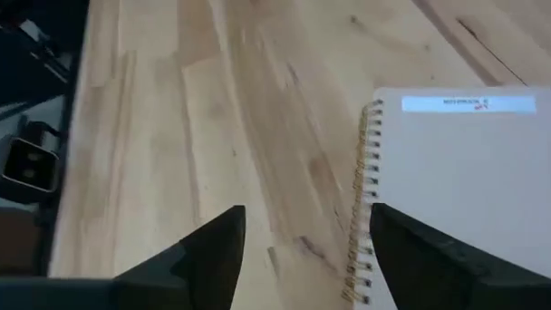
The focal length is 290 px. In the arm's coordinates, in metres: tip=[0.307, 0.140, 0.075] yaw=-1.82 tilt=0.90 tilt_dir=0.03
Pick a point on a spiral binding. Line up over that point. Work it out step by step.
Spiral binding: at (357, 284)
Where the gripper would land: (343, 256)
Error right in the image ≈ 0.007 m
Error up in the image ≈ -0.017 m
Image right, in the arm's axes = (cos(yaw), sin(yaw)) = (cos(-1.82), sin(-1.82)) = (-0.247, -0.969)
Image up, in the arm's axes = (-sin(yaw), cos(yaw)) = (0.969, -0.247)
Move = error right × image right + error up × image up = 0.007 × (-0.247, -0.969) + (-0.017) × (0.969, -0.247) = (-0.018, -0.003) m
New position = tip + move = (0.307, 0.140) + (-0.018, -0.003) = (0.289, 0.137) m
Distance to move = √((-0.018)² + (-0.003)²) = 0.018 m
Lined up to begin with (within 0.02 m)? 0.018 < 0.02, so yes
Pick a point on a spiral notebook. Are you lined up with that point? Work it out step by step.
Spiral notebook: at (462, 149)
Where the gripper would land: (343, 256)
Error right in the image ≈ 0.081 m
Error up in the image ≈ 0.061 m
Image right, in the arm's axes = (cos(yaw), sin(yaw)) = (cos(-1.82), sin(-1.82)) = (-0.247, -0.969)
Image up, in the arm's axes = (-sin(yaw), cos(yaw)) = (0.969, -0.247)
Move = error right × image right + error up × image up = 0.081 × (-0.247, -0.969) + 0.061 × (0.969, -0.247) = (0.039, -0.094) m
New position = tip + move = (0.307, 0.140) + (0.039, -0.094) = (0.346, 0.046) m
Distance to move = √(0.039² + (-0.094)²) = 0.102 m
Lined up (within 0.02 m)? 0.102 ≥ 0.02, so no
